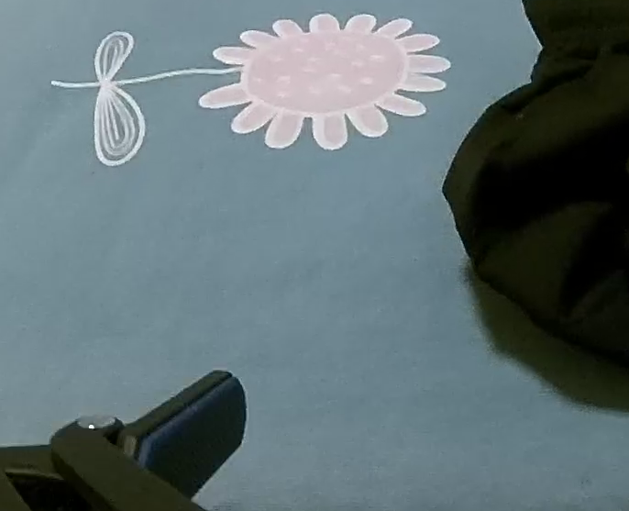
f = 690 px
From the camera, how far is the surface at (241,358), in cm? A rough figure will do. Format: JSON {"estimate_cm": 29}
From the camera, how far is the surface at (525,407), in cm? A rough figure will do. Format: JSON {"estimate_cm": 25}
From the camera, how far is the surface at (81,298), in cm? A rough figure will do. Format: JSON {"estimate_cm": 32}
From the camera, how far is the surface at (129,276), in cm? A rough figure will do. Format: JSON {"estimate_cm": 32}
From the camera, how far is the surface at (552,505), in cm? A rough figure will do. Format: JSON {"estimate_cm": 23}
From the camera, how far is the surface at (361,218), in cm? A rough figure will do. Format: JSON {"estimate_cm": 32}
